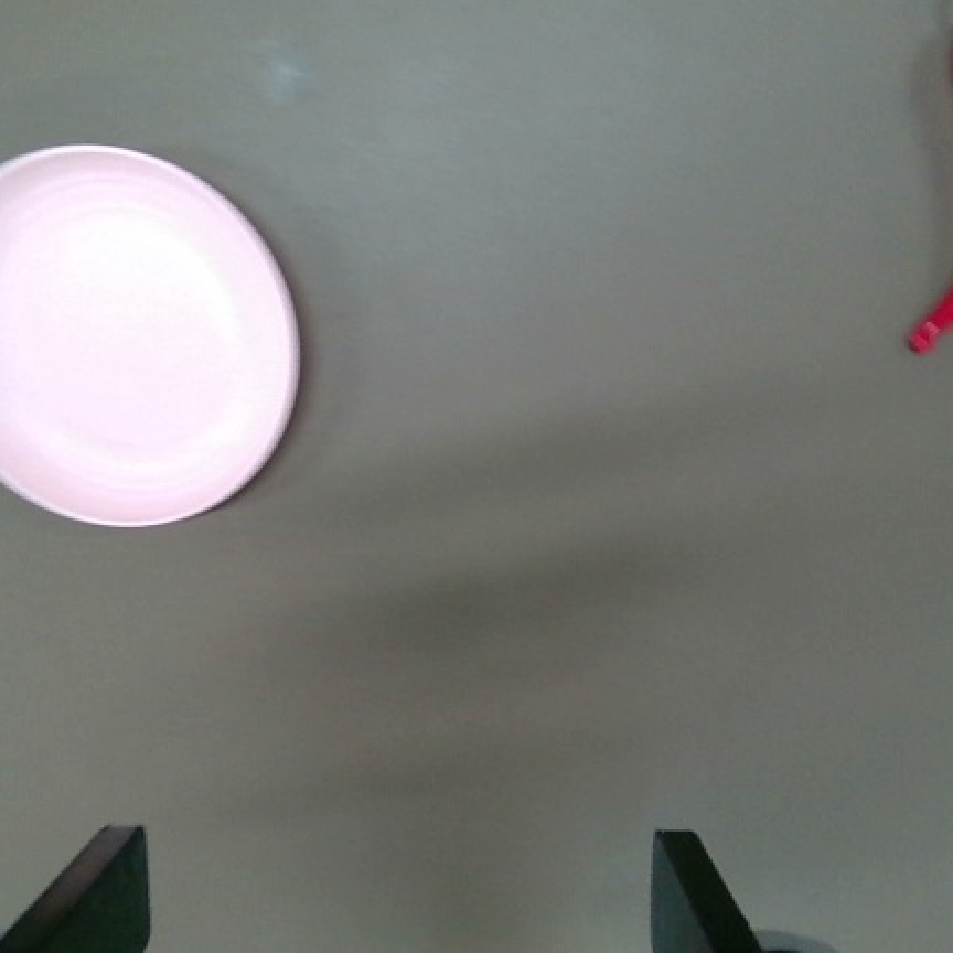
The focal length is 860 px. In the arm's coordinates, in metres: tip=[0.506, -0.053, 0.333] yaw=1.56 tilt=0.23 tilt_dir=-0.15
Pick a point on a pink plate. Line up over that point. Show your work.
Pink plate: at (109, 334)
Where the gripper would land: (455, 450)
Offset right in the image ≈ -0.187 m
Offset up in the image ≈ 0.070 m
Image right, in the arm's axes = (cos(yaw), sin(yaw)) = (cos(1.56), sin(1.56)) = (0.011, 1.000)
Image up, in the arm's axes = (-sin(yaw), cos(yaw)) = (-1.000, 0.011)
Move = offset right × image right + offset up × image up = -0.187 × (0.011, 1.000) + 0.070 × (-1.000, 0.011) = (-0.072, -0.186) m
Target = tip + move = (0.506, -0.053) + (-0.072, -0.186) = (0.434, -0.239) m
Distance to move = √((-0.072)² + (-0.186)²) = 0.199 m
Lined up already (within 0.02 m)? 0.199 ≥ 0.02, so no
